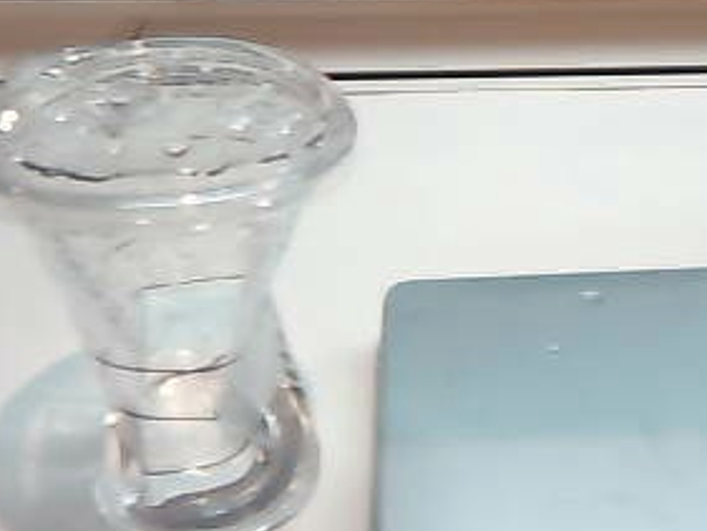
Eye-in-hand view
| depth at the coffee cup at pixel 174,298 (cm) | 28 |
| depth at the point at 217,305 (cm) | 29 |
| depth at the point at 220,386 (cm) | 30 |
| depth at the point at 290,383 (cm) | 39 |
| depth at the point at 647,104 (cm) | 58 |
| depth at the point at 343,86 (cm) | 62 |
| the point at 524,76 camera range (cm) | 62 |
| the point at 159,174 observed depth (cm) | 27 |
